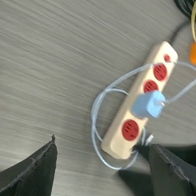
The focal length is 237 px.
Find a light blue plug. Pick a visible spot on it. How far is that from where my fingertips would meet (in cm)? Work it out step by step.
Where the fingertips would meet: pixel (104, 146), depth: about 14.9 cm
Light blue plug: pixel (148, 105), depth: about 36.9 cm
Forward = object depth - fingertip depth = 36.9 - 14.9 = 22.0 cm
Right of the fingertips: about 6.4 cm
Down from the fingertips: about -3.8 cm
Distance = sqrt(forward^2 + right^2 + down^2) = sqrt(22.0^2 + 6.4^2 + (-3.8)^2) = 23.2 cm
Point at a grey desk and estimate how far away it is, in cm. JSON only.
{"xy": [37, 44], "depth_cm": 35.9}
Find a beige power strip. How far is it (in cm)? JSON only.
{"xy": [114, 142], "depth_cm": 38.6}
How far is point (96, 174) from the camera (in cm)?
39.8
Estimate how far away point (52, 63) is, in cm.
37.0
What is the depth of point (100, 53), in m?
0.419
